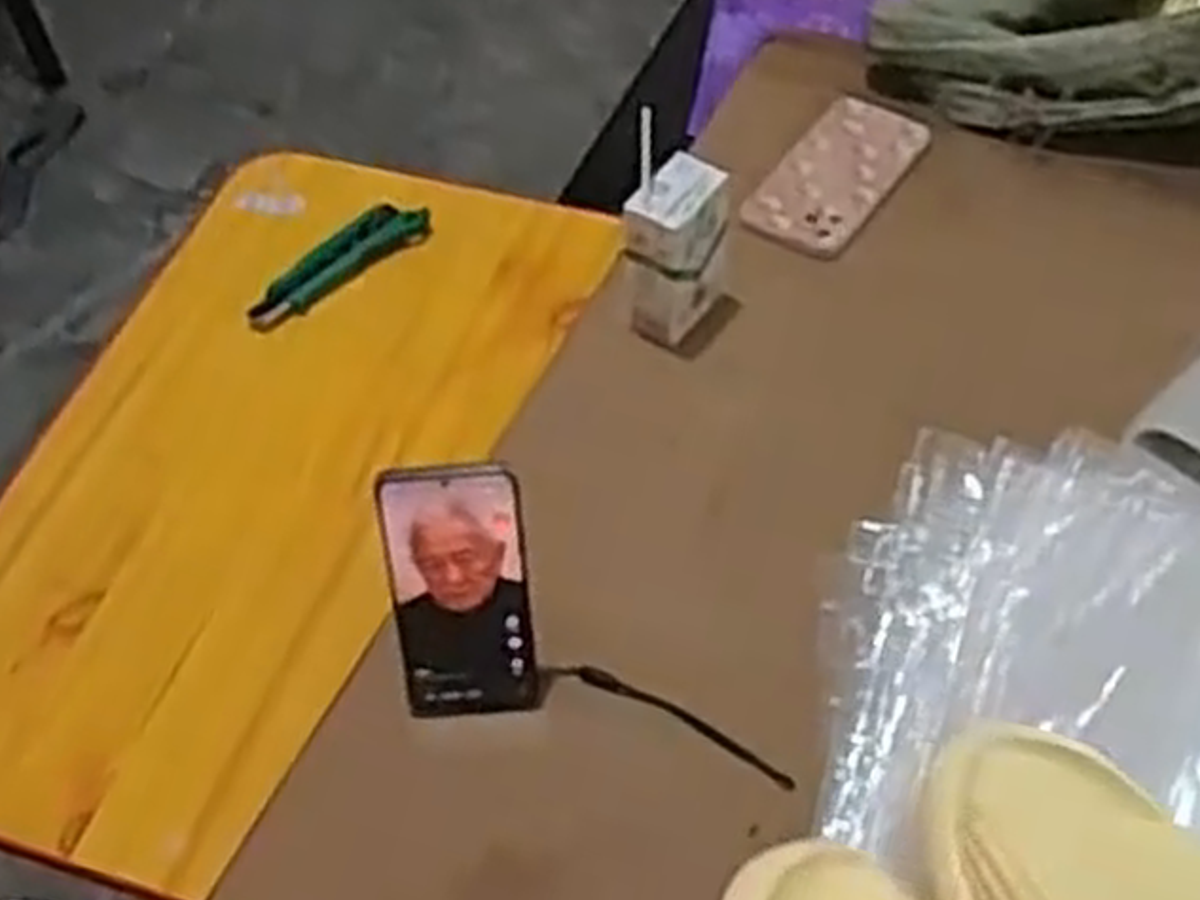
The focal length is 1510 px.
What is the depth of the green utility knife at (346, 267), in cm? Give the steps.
Edge pixels: (246, 317), (426, 208)
Physical size across the view ≈ 15.6 cm
Size in pixels = √((426 − 246)² + (317 − 208)²) = 210 px
Distance from the camera = focal length × physical size / size in pixels = 1510 × 15.6 / 210 = 112.2 cm
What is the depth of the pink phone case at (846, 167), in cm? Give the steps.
Edge pixels: (893, 110), (780, 244)
Physical size across the view ≈ 13.2 cm
Size in pixels = √((893 − 780)² + (244 − 110)²) = 175 px
Distance from the camera = focal length × physical size / size in pixels = 1510 × 13.2 / 175 = 113.9 cm
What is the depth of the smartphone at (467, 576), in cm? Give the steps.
Edge pixels: (443, 467), (473, 716)
Physical size across the view ≈ 14.0 cm
Size in pixels = √((473 − 443)² + (716 − 467)²) = 251 px
Distance from the camera = focal length × physical size / size in pixels = 1510 × 14.0 / 251 = 84.2 cm
